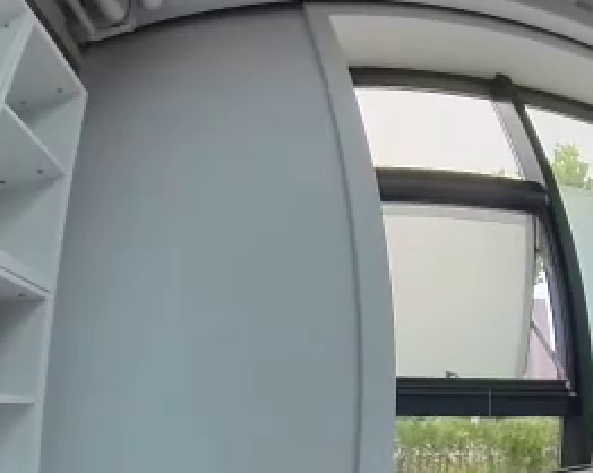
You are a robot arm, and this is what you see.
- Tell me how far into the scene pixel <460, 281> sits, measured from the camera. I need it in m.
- 1.537 meters.
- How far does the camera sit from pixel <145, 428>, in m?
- 0.788 meters.
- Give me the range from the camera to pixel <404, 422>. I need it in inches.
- 49.6 inches.
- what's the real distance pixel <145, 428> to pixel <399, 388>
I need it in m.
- 0.927 meters.
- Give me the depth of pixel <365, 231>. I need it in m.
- 1.125 meters.
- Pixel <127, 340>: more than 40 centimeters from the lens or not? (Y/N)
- Y.
